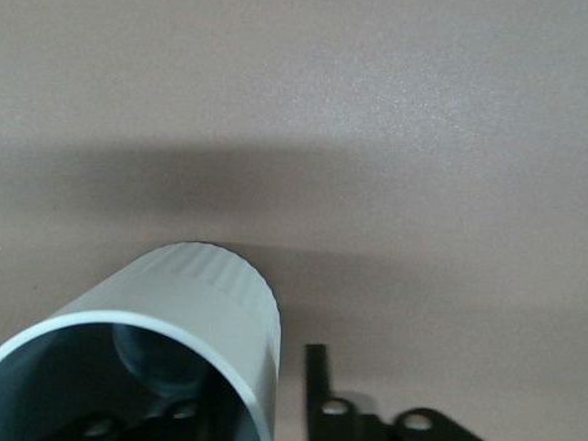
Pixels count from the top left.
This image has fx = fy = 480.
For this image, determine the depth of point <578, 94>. Around 19.9 cm.
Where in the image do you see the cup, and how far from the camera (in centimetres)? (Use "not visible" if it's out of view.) <195, 307>, 14.3 cm
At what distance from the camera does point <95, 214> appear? Around 21.4 cm.
